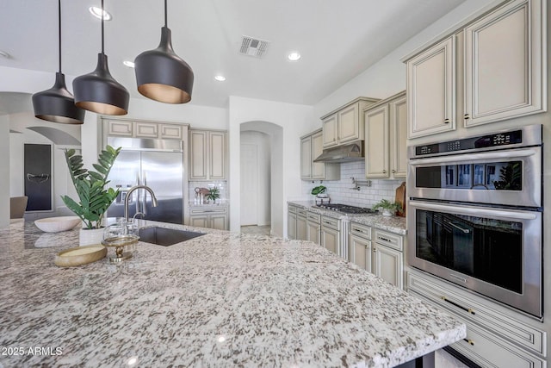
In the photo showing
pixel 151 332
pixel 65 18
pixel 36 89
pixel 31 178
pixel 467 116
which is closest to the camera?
pixel 151 332

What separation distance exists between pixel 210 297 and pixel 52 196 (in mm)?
7764

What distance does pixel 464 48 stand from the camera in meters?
1.50

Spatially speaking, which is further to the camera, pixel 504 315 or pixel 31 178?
pixel 31 178

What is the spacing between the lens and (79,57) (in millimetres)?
2854

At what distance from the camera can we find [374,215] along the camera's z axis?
8.68 ft

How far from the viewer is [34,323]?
0.65 m

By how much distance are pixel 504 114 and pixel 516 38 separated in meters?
0.42

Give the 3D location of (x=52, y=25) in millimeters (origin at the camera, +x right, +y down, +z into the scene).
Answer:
(-2258, -1601, 2254)

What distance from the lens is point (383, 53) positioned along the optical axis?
9.24 ft

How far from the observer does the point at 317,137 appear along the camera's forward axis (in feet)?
13.2

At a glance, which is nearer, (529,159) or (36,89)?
(529,159)

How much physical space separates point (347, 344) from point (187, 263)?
0.84 metres

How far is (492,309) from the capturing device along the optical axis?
1383 millimetres

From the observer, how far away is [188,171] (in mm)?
4293

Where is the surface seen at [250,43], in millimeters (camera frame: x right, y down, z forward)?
(-294, -1622, 2578)

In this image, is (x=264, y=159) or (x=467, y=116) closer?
(x=467, y=116)

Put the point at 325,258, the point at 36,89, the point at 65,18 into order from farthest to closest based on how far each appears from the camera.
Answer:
the point at 36,89, the point at 65,18, the point at 325,258

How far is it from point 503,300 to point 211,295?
1.68m

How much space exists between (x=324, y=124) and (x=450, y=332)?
131 inches

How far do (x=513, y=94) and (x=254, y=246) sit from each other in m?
1.75

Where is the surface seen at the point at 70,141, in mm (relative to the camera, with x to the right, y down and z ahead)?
(-5410, -1111, 5875)

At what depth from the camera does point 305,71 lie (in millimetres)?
3246
